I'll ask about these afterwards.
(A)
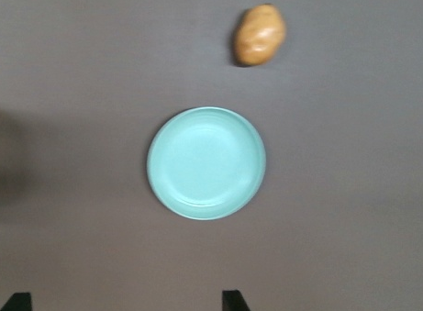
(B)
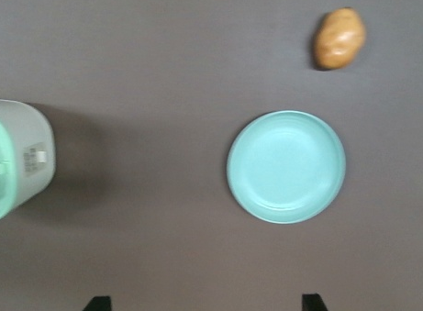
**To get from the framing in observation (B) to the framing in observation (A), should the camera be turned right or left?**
right

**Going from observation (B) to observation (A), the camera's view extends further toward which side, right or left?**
right

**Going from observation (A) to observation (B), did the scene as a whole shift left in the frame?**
no

